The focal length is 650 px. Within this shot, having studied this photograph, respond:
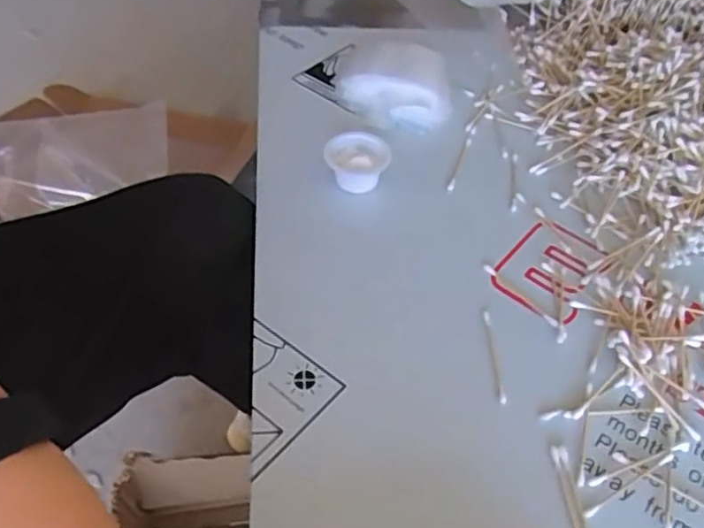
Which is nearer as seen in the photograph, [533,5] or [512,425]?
[512,425]

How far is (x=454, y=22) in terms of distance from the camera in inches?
28.31

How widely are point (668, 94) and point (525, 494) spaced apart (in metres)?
0.372

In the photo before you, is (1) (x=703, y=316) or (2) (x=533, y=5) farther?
(2) (x=533, y=5)

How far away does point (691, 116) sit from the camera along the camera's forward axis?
53.1 centimetres

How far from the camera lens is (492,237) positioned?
0.510 meters

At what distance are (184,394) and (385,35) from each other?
0.540 meters

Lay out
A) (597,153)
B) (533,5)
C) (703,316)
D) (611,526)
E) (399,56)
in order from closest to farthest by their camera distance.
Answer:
(611,526) → (703,316) → (597,153) → (399,56) → (533,5)

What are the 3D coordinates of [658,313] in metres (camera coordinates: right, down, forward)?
(0.222, 0.036, 0.455)

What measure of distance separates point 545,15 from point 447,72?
0.540 feet

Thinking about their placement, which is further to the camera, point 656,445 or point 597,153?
point 597,153

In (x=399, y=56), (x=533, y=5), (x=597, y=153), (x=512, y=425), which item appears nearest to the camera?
(x=512, y=425)

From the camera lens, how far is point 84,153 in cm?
107.8

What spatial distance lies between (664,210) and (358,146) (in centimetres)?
25.4

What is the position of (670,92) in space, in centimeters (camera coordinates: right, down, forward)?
(27.6, -14.9, 54.5)

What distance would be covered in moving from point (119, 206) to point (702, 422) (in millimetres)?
471

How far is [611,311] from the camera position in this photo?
0.454m

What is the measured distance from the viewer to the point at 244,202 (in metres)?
0.534

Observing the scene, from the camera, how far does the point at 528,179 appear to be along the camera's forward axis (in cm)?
55.7

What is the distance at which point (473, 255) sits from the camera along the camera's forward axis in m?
0.498

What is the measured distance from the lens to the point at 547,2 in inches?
27.51

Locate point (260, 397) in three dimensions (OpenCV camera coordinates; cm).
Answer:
(-5.8, 8.5, 42.1)

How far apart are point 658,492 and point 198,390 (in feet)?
2.175
